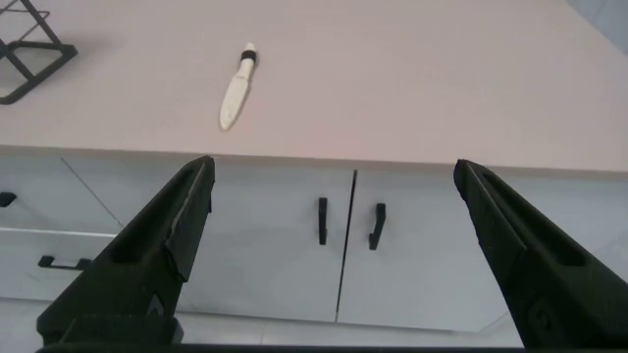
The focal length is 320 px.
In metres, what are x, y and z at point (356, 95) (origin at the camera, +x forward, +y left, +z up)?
(0.412, -0.057, 0.103)

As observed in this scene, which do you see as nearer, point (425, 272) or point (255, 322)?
point (425, 272)

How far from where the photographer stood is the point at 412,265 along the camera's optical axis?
0.554 metres

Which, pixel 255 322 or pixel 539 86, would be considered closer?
pixel 539 86

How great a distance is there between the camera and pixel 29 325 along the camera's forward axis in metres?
0.949

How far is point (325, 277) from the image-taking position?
630mm

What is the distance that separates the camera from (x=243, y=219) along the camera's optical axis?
19.26 inches

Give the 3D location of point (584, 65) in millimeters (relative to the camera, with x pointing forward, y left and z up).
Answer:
(453, -390, 159)

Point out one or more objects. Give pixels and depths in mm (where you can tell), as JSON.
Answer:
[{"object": "white cabinet doors", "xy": [348, 226], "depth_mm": 486}, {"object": "black band", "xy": [248, 56]}, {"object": "rack", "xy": [25, 59]}]

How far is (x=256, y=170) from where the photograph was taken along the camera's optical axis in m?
0.392

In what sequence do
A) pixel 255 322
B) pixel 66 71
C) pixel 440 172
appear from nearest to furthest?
1. pixel 440 172
2. pixel 66 71
3. pixel 255 322

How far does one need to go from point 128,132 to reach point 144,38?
20.3 cm

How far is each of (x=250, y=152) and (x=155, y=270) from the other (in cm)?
29.7

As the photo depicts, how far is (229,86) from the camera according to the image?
1.379 feet

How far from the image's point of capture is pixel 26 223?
0.563 meters

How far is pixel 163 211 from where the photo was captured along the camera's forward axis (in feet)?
0.304

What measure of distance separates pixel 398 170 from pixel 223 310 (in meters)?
0.689

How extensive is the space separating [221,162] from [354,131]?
0.534ft
